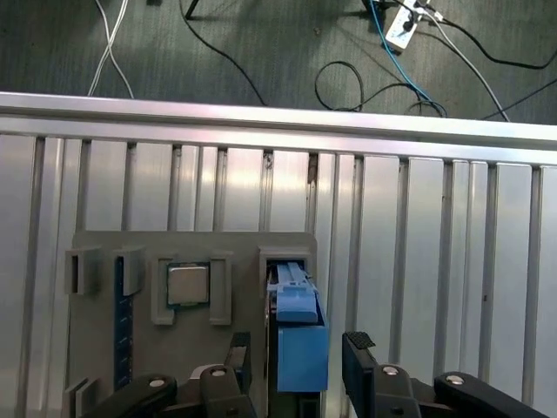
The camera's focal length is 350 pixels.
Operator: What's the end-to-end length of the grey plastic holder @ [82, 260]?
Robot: That's around 3.6 cm.
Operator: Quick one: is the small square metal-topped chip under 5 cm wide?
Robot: yes
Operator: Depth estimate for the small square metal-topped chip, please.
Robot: Approximately 28.1 cm.
